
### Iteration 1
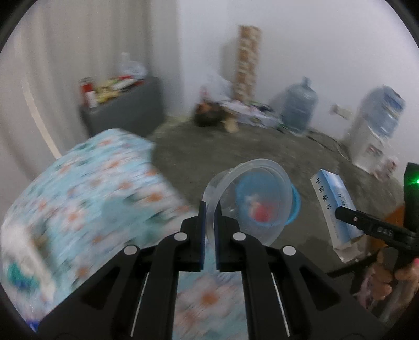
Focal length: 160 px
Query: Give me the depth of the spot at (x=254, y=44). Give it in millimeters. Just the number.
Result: 926
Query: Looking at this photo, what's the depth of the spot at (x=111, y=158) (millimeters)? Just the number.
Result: 311
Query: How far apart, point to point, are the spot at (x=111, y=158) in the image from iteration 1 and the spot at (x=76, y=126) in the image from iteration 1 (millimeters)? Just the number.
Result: 817
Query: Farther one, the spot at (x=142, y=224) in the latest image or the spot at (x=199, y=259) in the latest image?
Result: spot at (x=142, y=224) in the latest image

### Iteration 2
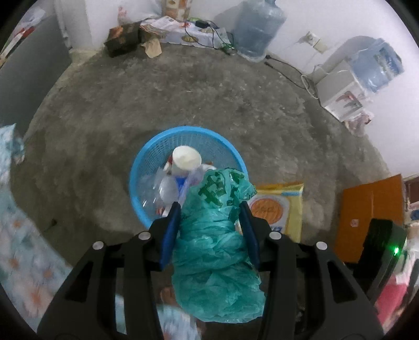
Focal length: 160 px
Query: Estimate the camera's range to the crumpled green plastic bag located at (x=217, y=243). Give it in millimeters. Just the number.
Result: 94

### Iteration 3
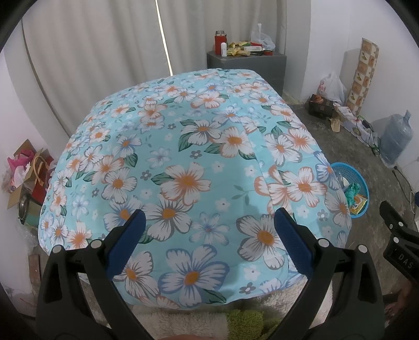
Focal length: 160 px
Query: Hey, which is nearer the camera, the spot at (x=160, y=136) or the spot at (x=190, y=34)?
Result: spot at (x=160, y=136)
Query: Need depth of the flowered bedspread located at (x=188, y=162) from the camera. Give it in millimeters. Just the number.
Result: 236
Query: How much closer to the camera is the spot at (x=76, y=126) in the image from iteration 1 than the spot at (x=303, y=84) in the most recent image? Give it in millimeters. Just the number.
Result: 273
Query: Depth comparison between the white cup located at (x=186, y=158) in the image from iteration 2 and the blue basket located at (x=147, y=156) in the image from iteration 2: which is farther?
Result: white cup
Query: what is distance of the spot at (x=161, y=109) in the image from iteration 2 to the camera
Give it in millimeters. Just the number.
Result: 568
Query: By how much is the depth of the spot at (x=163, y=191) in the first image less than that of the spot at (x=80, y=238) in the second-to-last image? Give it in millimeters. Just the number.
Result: 122
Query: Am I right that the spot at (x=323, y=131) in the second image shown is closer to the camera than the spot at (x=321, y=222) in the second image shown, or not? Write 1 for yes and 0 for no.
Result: 0
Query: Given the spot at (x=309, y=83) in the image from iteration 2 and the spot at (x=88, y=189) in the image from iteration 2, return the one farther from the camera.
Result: spot at (x=309, y=83) in the image from iteration 2
